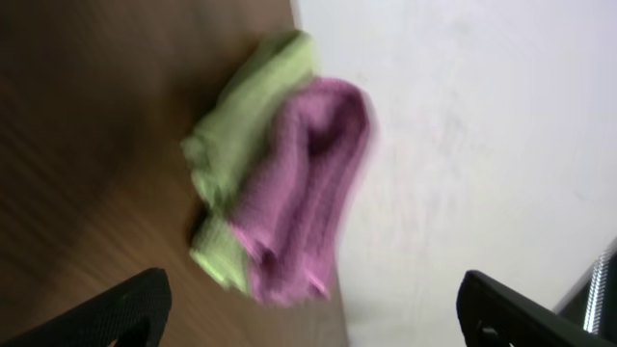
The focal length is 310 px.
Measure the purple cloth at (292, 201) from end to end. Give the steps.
True size: about 16.2 cm
Edges: (267, 302), (324, 78)
Size in the image = sqrt((324 - 267)^2 + (302 - 78)^2) = 231 px
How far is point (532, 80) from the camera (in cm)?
30.0
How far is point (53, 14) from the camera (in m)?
0.113
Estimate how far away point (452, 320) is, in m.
0.650
